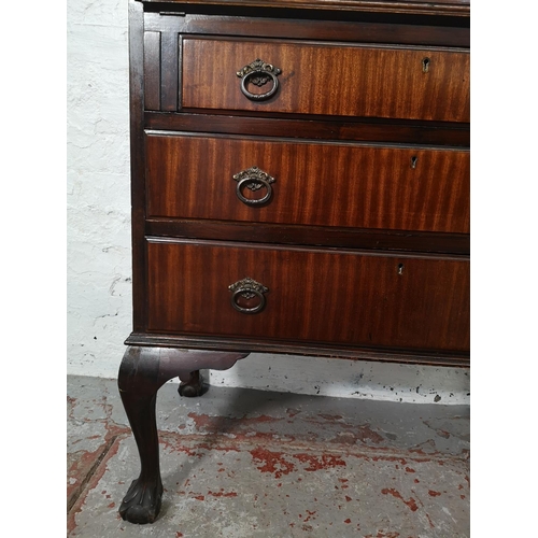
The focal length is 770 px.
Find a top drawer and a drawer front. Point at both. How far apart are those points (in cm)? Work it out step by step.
Top drawer: at (326, 79), depth: about 105.7 cm
Drawer front: at (308, 183), depth: about 108.9 cm
Offset in the image plane: about 14.1 cm
Depth offset = 108.9 - 105.7 = 3.2 cm
Distance = sqrt(offset in the image plane^2 + depth offset^2) = sqrt(14.1^2 + 3.2^2) = 14.5 cm
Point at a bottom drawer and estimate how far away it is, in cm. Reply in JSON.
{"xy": [309, 295], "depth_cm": 112.2}
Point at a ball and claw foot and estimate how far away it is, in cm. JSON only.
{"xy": [141, 503], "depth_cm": 122.0}
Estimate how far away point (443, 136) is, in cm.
107.1
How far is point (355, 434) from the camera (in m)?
1.52
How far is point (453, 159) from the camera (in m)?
1.07
